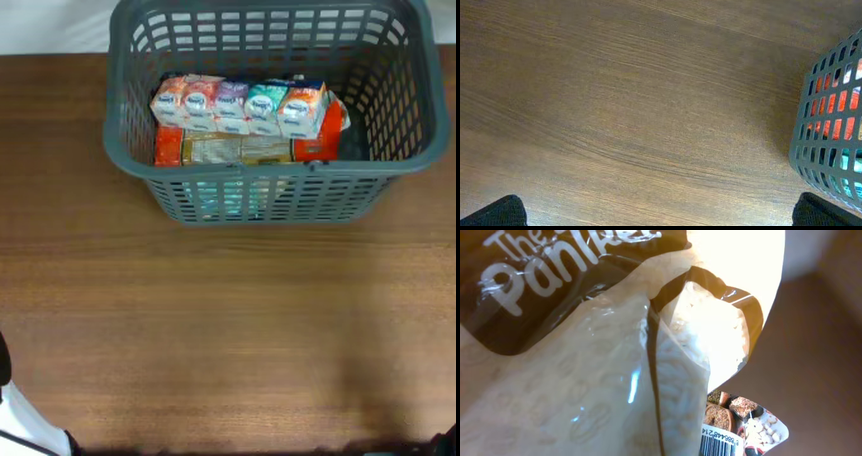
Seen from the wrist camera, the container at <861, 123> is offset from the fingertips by eight inches right.
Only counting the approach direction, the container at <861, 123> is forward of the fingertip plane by seven inches.
